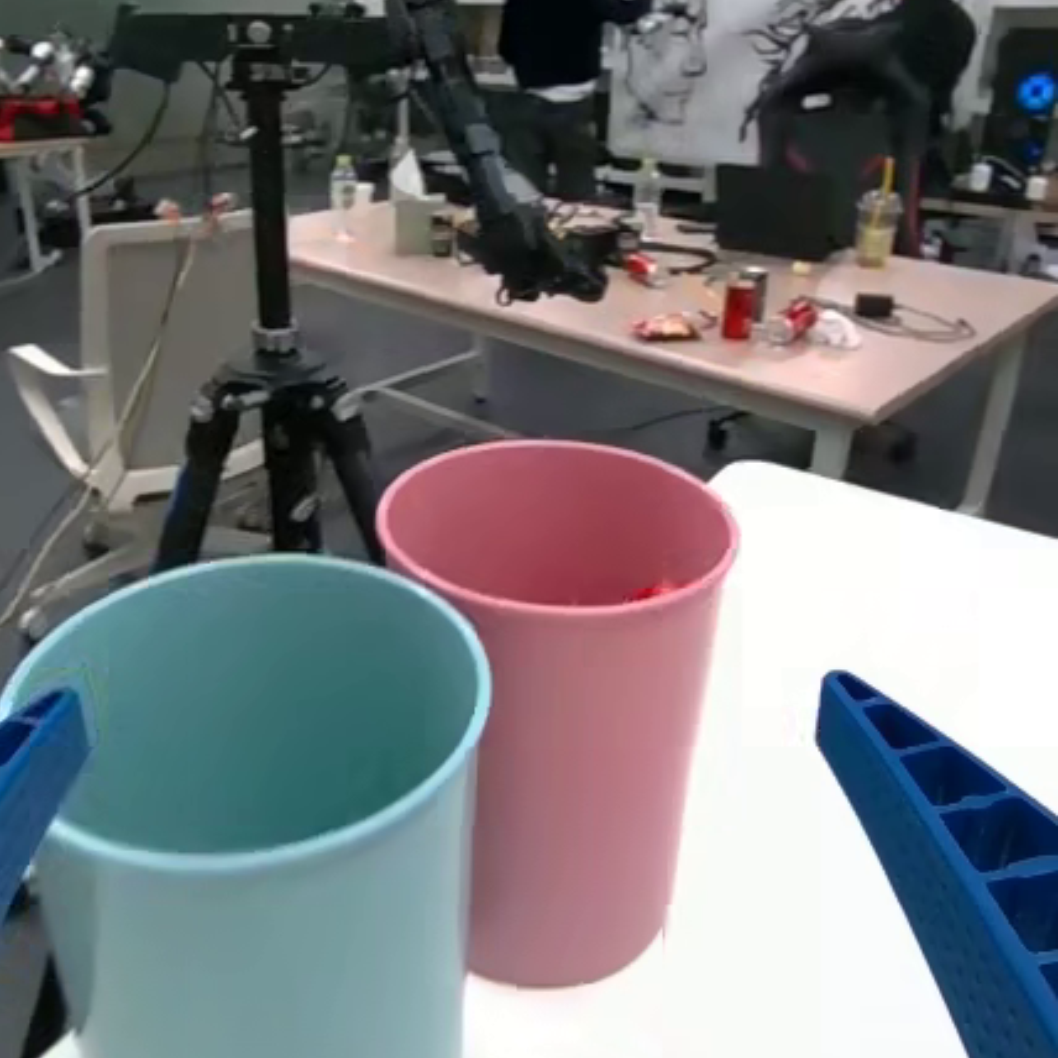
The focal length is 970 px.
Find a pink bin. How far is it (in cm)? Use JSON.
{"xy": [557, 725], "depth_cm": 39.6}
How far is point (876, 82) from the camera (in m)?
2.940
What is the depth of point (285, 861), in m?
0.263
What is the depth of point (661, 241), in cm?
247.9
